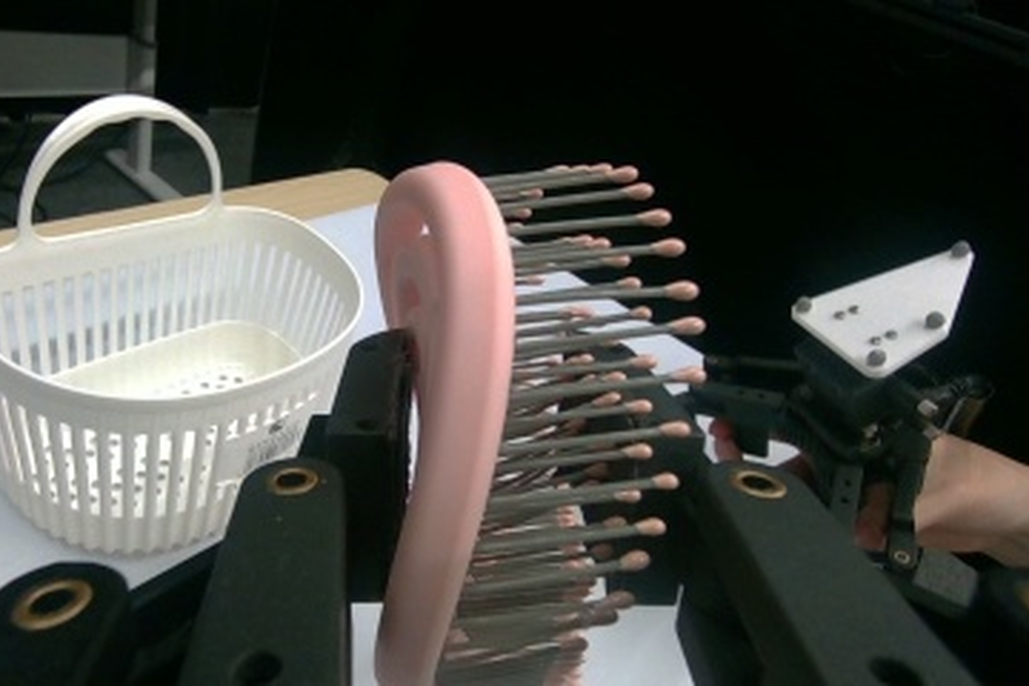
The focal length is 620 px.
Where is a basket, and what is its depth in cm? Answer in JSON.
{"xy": [155, 335], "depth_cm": 32.0}
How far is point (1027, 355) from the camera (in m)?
1.016
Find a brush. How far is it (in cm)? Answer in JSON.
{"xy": [493, 415], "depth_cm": 6.4}
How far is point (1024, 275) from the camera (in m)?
0.989
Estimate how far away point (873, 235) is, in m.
1.099
